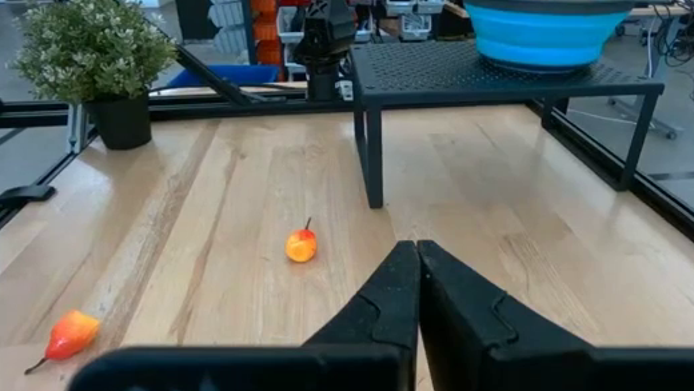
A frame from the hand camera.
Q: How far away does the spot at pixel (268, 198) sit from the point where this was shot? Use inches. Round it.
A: 20 in
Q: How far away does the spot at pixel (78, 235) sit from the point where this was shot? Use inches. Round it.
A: 18 in
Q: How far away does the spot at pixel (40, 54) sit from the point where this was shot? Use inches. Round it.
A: 21 in
